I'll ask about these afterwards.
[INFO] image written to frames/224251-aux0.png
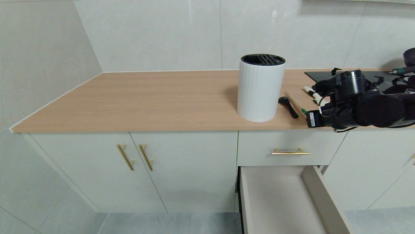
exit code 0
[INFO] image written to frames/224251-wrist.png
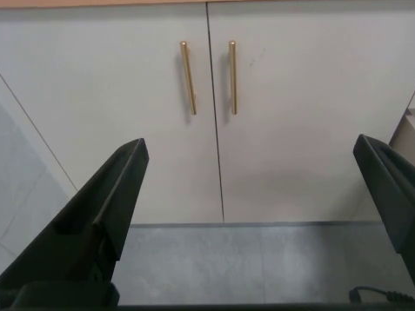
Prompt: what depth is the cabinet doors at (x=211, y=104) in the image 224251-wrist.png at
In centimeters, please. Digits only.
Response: 57.4

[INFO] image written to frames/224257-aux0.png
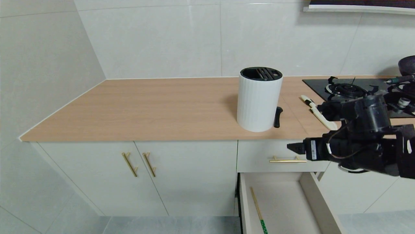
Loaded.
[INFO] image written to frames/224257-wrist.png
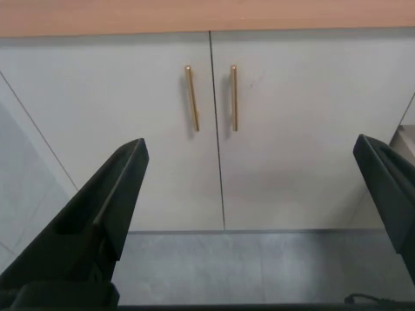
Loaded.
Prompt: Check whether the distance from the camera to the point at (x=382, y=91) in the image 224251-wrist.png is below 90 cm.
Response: Yes.

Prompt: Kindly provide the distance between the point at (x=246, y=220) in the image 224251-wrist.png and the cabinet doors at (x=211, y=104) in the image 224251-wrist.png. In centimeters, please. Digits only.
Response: 44.4

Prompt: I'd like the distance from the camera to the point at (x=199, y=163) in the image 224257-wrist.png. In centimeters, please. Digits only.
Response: 69.9

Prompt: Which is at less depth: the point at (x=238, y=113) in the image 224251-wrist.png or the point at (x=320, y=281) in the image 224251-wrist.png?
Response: point at (x=238, y=113) in the image 224251-wrist.png

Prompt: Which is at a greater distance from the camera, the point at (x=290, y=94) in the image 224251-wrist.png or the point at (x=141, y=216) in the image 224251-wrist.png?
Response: point at (x=141, y=216) in the image 224251-wrist.png

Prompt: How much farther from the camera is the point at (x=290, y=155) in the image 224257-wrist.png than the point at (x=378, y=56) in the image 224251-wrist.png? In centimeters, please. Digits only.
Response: 18.3

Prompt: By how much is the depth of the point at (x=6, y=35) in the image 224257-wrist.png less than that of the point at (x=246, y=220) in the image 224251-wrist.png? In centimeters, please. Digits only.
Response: 38.0

